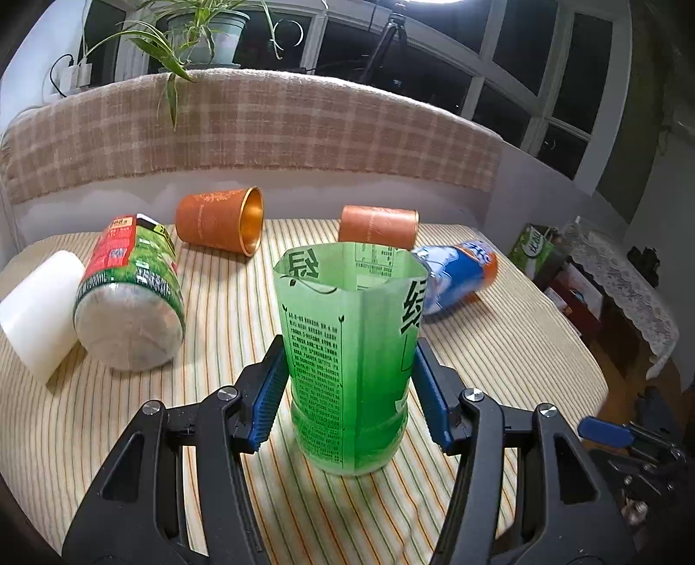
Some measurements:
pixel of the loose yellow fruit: not in the image
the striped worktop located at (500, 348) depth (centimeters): 25.3
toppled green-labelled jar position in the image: (130, 296)
